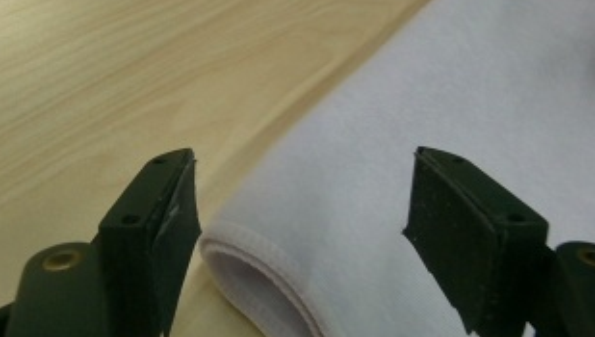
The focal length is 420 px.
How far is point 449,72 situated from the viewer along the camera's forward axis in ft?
0.706

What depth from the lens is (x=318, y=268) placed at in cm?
14.1

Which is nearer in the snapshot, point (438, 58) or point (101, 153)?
point (101, 153)

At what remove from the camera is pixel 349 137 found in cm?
17.2

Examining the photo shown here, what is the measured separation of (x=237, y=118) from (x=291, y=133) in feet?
0.122

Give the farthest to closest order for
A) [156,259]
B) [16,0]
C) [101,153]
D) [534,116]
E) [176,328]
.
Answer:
[534,116] → [16,0] → [101,153] → [176,328] → [156,259]

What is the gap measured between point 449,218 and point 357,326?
0.071 m

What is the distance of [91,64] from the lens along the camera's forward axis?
0.180 metres

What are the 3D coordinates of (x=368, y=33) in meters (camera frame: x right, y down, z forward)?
(0.041, -0.079, 0.244)

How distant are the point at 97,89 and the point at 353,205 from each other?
0.119 metres

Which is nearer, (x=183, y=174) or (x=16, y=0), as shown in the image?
(x=183, y=174)

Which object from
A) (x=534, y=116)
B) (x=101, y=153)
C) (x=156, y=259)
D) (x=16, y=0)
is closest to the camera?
(x=156, y=259)

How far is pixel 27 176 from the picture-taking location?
148 mm

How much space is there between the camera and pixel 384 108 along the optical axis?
0.613 ft

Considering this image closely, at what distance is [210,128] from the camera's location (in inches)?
7.13

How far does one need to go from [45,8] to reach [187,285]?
0.495 ft

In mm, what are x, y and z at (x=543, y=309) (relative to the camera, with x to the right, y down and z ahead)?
(40, 23, 71)

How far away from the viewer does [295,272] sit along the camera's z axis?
13.0cm

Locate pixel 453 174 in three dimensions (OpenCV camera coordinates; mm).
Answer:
(32, 1, 89)

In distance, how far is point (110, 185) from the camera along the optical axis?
0.155 meters

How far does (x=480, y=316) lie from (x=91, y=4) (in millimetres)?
212

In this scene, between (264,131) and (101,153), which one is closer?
(101,153)

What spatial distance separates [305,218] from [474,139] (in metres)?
0.104
